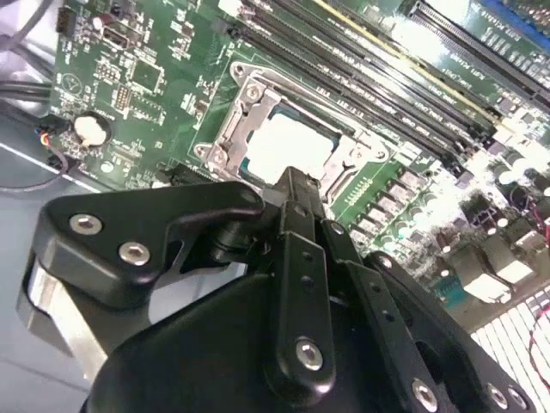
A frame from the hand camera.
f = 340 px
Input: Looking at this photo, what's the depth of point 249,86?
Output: 18.6 cm
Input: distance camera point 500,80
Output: 16.5 cm
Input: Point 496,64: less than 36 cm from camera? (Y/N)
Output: Y
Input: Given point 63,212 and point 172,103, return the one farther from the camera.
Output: point 172,103
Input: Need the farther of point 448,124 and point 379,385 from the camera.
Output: point 448,124
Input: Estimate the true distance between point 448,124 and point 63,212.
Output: 18.7 cm
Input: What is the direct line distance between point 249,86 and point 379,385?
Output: 15.9 cm
